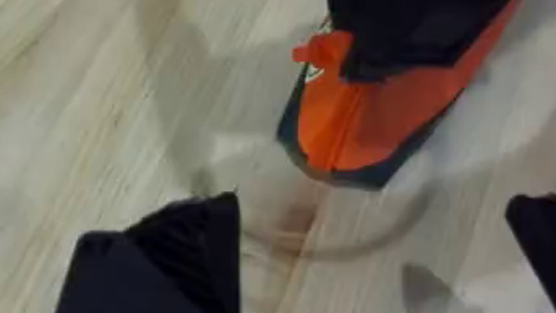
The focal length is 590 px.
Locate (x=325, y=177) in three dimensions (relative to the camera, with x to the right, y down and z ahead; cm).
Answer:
(2.9, 1.3, 37.6)

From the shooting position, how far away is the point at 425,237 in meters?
0.363

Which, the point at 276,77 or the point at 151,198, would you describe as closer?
the point at 151,198

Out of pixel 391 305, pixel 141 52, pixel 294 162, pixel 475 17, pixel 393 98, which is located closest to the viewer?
pixel 475 17

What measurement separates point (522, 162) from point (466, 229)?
2.34 inches

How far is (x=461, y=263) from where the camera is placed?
358 millimetres

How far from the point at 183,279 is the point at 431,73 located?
0.234 metres

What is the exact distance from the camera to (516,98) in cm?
40.0

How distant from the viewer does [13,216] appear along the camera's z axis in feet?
1.186

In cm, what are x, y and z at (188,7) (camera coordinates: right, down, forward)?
(-6.4, -10.7, 42.2)

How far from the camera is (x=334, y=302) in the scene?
34.7 cm

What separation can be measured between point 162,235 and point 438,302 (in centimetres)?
24.6

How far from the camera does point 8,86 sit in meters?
0.395

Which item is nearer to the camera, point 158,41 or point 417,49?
point 417,49

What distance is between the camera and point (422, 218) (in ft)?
1.206

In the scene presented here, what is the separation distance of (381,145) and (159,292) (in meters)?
0.230

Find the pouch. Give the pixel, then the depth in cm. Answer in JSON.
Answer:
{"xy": [367, 125], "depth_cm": 31.9}

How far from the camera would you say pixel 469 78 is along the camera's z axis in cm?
36.4
